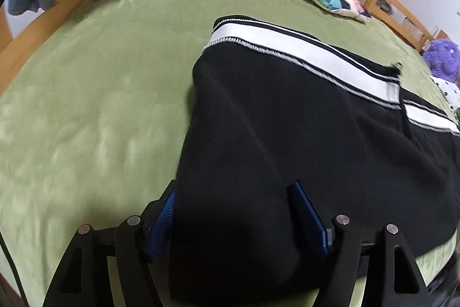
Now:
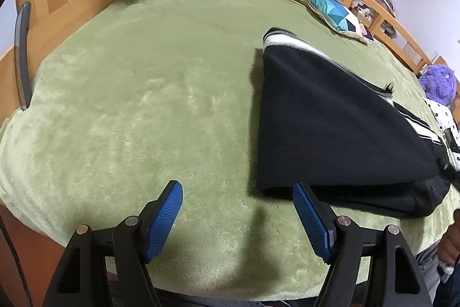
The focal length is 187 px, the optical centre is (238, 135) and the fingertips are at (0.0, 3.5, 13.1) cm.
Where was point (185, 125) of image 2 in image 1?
[91, 194]
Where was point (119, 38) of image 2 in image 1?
[51, 72]
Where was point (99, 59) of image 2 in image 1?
[26, 106]
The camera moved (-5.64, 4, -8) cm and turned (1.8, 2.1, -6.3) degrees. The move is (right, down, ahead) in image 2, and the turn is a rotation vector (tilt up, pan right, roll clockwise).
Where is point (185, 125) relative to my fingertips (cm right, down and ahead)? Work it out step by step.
Same point in image 1: (91, 194)
Lens distortion: too large to triangulate
Depth by eye ~ 16.5 cm
Right of the camera = (x - centre x) * depth / focal length = (185 - 238) * 16.5 / 187 = -4.7 cm
Down from the camera = (y - centre y) * depth / focal length = (125 - 135) * 16.5 / 187 = -0.9 cm
From the fingertips = (right, down, depth) - fingertips = (-4.7, -0.9, 16.5) - (0.0, 3.5, 13.1) = (-4.7, -4.4, 3.4) cm
Between the fingers? no
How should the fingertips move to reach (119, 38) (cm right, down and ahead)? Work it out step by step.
Same point in image 1: (51, 72)
Lens distortion: too large to triangulate
Depth by eye ~ 20.7 cm
Right of the camera ~ -17.4 cm
Down from the camera ~ -14.2 cm
From the fingertips = (right, down, depth) - fingertips = (-17.4, -14.2, 20.7) - (0.0, 3.5, 13.1) = (-17.4, -17.7, 7.6) cm
Between the fingers? no
